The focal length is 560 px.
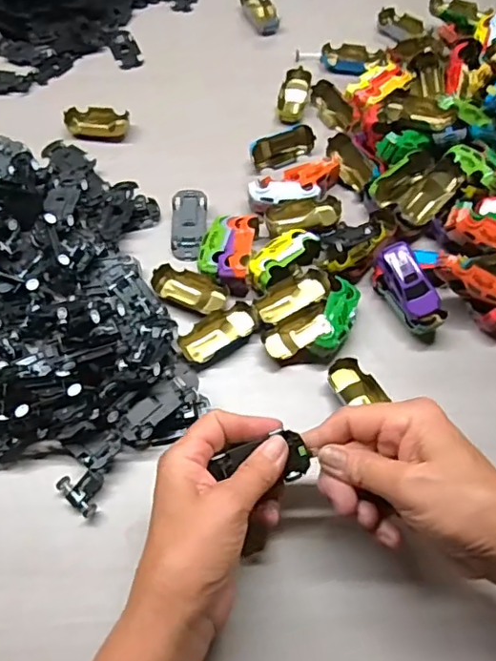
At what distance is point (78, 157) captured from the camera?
1.699 ft

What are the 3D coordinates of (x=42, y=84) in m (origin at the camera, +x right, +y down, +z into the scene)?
(-0.220, -0.263, 0.588)

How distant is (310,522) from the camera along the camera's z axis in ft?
1.22

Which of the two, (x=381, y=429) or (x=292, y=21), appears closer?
(x=381, y=429)

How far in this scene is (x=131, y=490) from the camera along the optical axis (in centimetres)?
38.2

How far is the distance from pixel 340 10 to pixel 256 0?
3.93 inches

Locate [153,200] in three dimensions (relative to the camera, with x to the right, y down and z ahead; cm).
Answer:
(-8.7, -11.8, 50.4)

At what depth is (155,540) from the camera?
0.958 ft

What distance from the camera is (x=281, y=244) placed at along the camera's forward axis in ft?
1.50

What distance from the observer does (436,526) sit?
0.29m

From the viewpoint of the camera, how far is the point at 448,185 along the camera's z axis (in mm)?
503

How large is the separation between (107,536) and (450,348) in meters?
0.29

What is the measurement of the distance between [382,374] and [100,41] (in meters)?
0.48

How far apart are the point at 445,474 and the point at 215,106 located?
436 mm

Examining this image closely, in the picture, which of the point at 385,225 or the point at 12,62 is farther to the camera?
the point at 12,62

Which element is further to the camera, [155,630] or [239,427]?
[239,427]

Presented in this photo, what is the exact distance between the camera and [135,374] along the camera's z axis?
15.06 inches

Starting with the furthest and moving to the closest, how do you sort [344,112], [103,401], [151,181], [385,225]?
1. [344,112]
2. [151,181]
3. [385,225]
4. [103,401]

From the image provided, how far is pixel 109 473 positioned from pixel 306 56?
1.588ft

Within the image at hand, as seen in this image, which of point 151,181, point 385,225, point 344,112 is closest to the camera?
point 385,225

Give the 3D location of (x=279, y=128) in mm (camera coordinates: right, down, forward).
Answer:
(30, -200, 557)

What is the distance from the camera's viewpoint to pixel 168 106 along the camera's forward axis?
570mm

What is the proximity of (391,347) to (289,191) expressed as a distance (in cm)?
16.1
